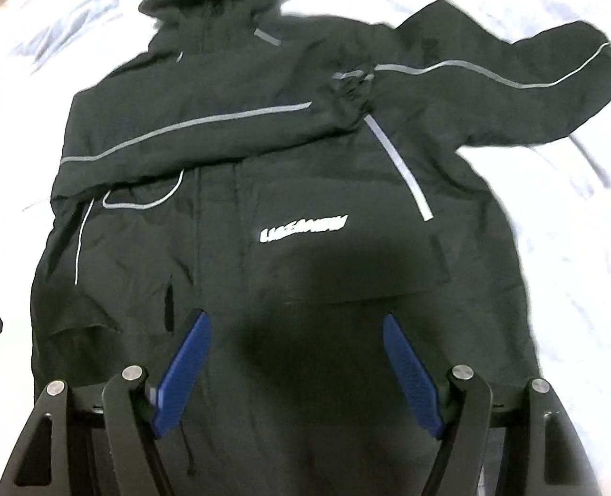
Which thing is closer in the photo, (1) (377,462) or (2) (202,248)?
(1) (377,462)

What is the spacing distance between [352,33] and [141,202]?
0.35 metres

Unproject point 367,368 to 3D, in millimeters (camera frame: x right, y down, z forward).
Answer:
(47, 91, 204)

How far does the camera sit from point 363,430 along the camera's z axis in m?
0.19

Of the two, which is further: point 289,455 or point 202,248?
point 202,248

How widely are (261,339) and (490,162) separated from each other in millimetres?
297

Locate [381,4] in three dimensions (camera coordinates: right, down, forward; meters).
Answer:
(0.136, -0.424, 0.364)

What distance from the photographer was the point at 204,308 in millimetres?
233

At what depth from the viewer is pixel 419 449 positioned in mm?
175

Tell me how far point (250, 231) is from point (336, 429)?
0.591ft

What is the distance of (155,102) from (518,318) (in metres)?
0.45

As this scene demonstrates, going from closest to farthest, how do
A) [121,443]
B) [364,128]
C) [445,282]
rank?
[121,443] < [445,282] < [364,128]

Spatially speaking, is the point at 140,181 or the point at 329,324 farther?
the point at 140,181

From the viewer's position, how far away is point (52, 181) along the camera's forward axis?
30.0cm

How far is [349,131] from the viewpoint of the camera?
276 mm

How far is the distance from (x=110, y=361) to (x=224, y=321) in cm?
12.7

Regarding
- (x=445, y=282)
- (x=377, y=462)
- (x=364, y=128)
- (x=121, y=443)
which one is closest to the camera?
(x=121, y=443)

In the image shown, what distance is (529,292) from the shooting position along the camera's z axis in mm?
228

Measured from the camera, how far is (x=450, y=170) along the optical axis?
0.26 m

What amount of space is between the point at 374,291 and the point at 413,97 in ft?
0.70

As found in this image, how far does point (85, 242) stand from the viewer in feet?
0.85

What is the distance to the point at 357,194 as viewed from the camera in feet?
0.84

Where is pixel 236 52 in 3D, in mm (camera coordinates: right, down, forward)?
(-86, -244, 300)
